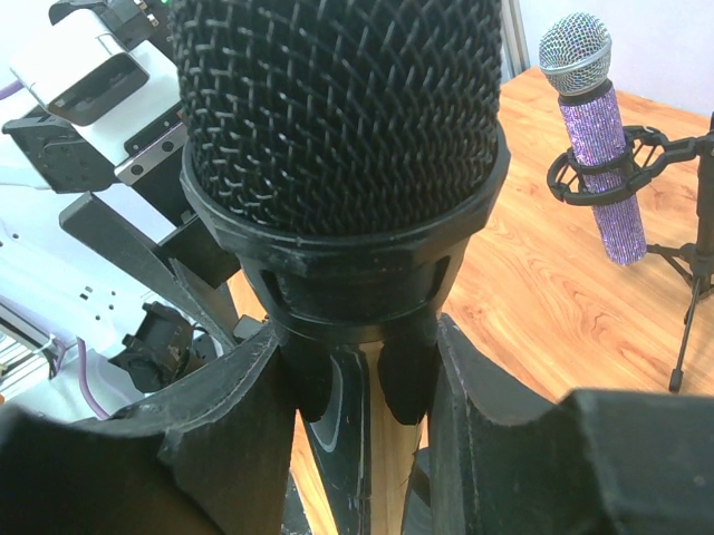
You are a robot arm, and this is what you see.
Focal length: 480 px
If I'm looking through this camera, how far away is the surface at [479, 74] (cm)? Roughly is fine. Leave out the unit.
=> 7
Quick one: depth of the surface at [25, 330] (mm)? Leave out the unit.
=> 828
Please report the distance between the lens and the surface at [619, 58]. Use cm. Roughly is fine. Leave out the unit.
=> 71
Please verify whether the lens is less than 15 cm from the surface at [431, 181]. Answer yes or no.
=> yes
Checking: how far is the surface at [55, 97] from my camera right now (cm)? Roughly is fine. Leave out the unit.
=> 20
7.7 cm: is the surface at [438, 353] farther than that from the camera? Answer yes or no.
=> yes
